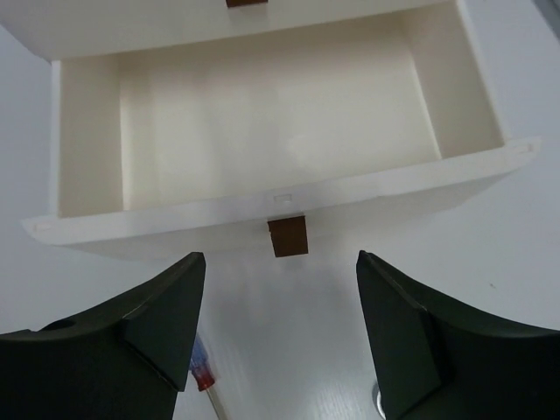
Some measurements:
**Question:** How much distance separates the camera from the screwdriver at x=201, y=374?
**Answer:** Roughly 27.8cm from the viewpoint.

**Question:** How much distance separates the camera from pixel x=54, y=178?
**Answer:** Roughly 17.9cm from the viewpoint.

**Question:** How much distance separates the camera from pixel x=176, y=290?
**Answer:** Roughly 11.3cm from the viewpoint.

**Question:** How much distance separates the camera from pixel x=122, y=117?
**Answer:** Roughly 25.7cm from the viewpoint.

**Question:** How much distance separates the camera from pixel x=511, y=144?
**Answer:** Roughly 17.0cm from the viewpoint.

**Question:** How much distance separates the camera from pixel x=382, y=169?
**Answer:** Roughly 24.3cm from the viewpoint.

